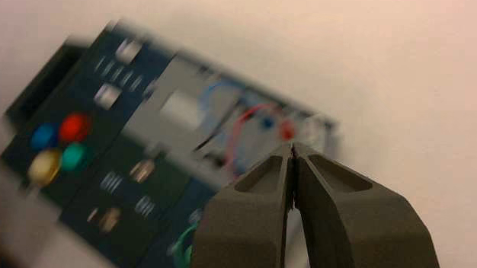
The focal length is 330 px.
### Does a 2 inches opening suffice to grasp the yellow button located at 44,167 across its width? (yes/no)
Yes.

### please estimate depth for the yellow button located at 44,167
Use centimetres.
Approx. 33.1 centimetres.

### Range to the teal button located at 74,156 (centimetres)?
Approx. 33.0 centimetres.

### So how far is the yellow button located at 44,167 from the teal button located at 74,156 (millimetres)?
Approx. 34 millimetres.

